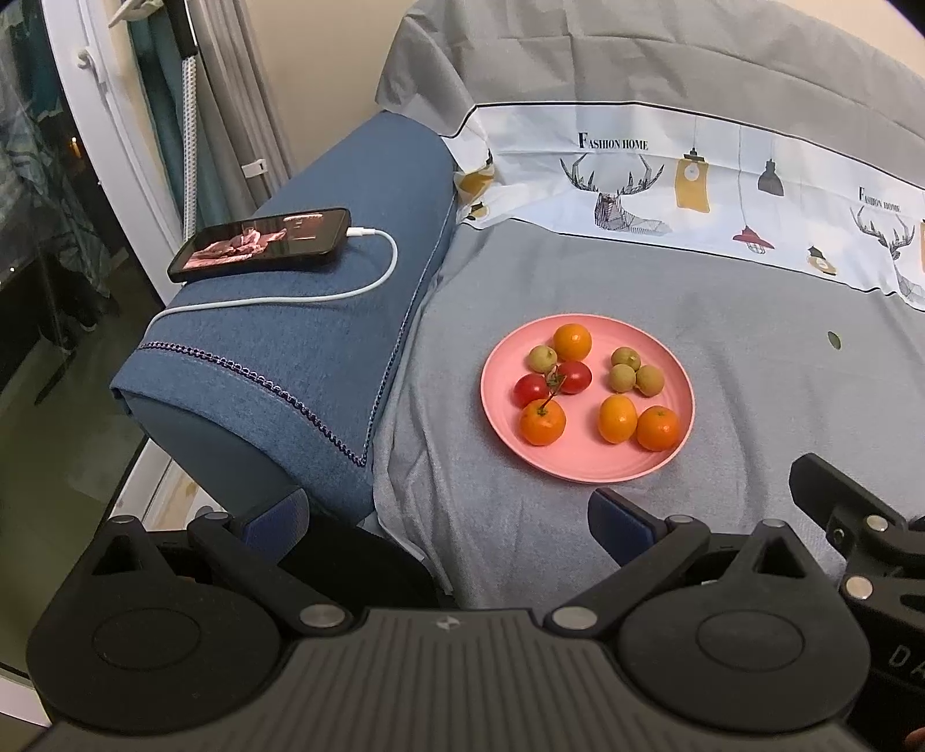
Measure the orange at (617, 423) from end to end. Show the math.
Physical size ≈ 4.1 cm
Edges: (617, 395), (617, 443)
Size in the image = 443 − 395 = 48 px
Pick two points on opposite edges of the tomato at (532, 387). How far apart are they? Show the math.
Physical size ≈ 3.4 cm
Edges: (512, 396), (546, 382)
Size in the image = √((546 − 512)² + (396 − 382)²) = 37 px
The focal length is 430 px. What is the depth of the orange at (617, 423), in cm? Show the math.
Depth = focal length × physical size ÷ size in the image = 430 × 4.1 ÷ 48 = 36.7 cm
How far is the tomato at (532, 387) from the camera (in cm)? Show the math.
Depth = focal length × physical size ÷ size in the image = 430 × 3.4 ÷ 37 = 39.5 cm
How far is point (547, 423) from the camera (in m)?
0.35
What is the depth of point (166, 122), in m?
0.60
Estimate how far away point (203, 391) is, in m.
0.24
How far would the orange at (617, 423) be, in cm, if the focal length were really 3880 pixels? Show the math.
Depth = focal length × physical size ÷ size in the image = 3880 × 4.1 ÷ 48 = 331.4 cm
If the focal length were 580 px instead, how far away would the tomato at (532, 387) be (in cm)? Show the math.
Depth = focal length × physical size ÷ size in the image = 580 × 3.4 ÷ 37 = 53.3 cm
